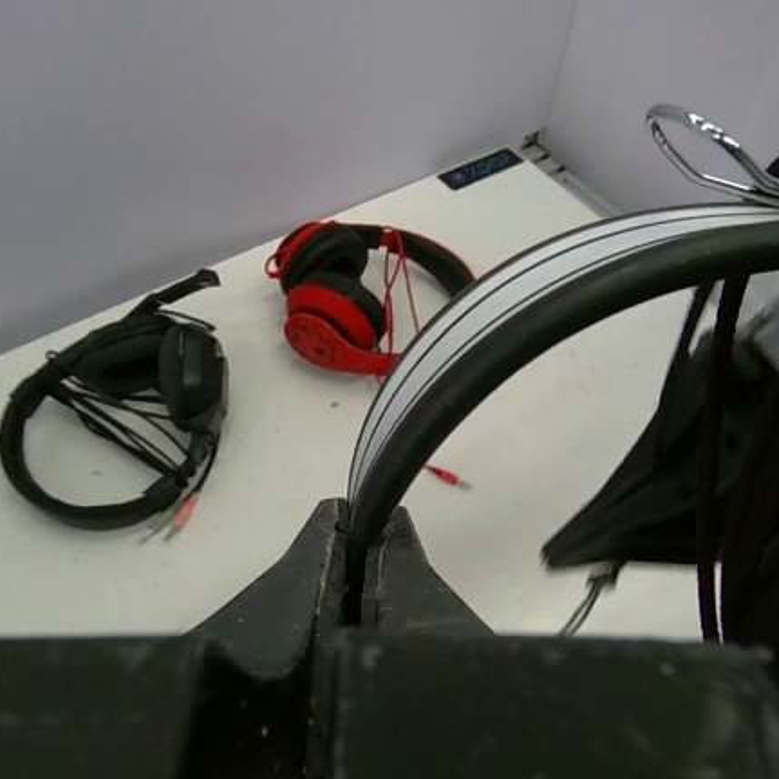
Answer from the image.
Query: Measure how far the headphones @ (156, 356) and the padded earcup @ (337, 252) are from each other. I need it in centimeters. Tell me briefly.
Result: approx 18.2 cm
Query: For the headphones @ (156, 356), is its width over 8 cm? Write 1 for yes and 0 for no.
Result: 1
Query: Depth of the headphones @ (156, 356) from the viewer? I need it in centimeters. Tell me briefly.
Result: Looks like 57.3 cm.
